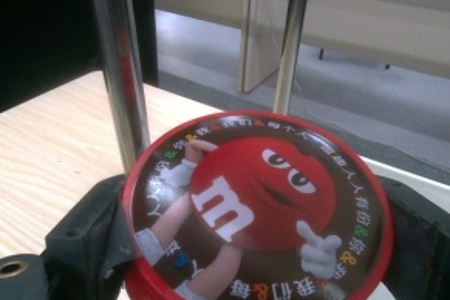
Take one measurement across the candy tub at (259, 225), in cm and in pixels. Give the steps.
Real span ≈ 6.0 cm
Edges: (132, 232), (392, 232)
Span in pixels = 392 − 132 = 260 px
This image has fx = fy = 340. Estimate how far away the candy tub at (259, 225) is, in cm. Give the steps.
Distance = focal length × real span / span in pixels = 340 × 6.0 / 260 = 7.8 cm
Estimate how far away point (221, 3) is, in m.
1.656
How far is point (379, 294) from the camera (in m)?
0.270
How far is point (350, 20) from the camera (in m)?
1.444
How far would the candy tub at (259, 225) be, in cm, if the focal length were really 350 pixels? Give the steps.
Distance = focal length × real span / span in pixels = 350 × 6.0 / 260 = 8.1 cm
